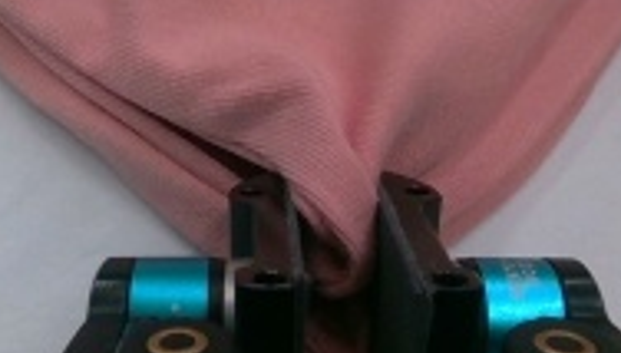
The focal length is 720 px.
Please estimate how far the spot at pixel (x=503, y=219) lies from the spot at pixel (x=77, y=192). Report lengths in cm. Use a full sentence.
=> The distance of the spot at pixel (x=503, y=219) from the spot at pixel (x=77, y=192) is about 6.9 centimeters.
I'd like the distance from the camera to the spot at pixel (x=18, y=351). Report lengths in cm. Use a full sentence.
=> The distance between the lens and the spot at pixel (x=18, y=351) is 10.5 centimeters.
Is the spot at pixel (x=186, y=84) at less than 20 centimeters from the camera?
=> Yes
